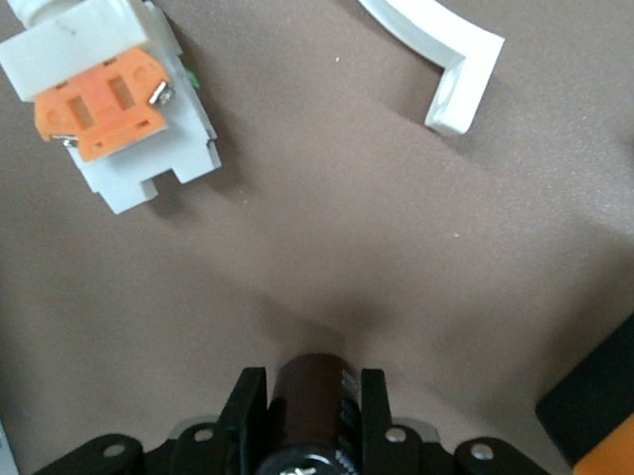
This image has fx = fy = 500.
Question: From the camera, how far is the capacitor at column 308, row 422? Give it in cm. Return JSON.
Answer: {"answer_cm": 13}

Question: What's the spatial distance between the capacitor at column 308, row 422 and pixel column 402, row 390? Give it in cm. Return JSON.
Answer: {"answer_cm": 5}

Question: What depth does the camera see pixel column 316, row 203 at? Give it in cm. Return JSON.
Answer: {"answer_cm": 16}

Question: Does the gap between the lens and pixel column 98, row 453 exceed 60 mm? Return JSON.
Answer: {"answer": true}

